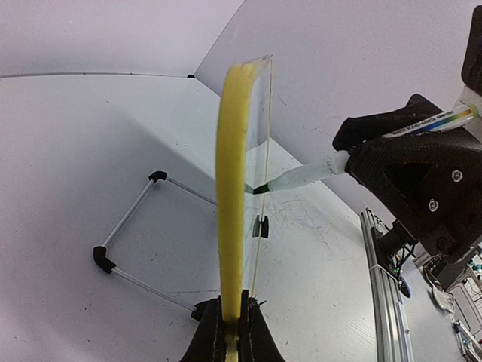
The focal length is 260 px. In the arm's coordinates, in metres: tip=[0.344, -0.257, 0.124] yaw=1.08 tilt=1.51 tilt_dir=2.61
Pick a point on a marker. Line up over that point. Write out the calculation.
Marker: at (321, 169)
Where the gripper would land: below the image
Error right in the image ≈ 0.011 m
Error up in the image ≈ 0.040 m
Image right, in the arm's axes = (cos(yaw), sin(yaw)) = (cos(1.08), sin(1.08)) = (0.471, 0.882)
Image up, in the arm's axes = (-sin(yaw), cos(yaw)) = (-0.882, 0.471)
Move = error right × image right + error up × image up = 0.011 × (0.471, 0.882) + 0.040 × (-0.882, 0.471) = (-0.030, 0.029) m
Goal = tip + move = (0.344, -0.257) + (-0.030, 0.029) = (0.314, -0.228) m
Distance to move = √((-0.030)² + 0.029²) = 0.042 m
Lined up already (within 0.02 m)? 0.042 ≥ 0.02, so no
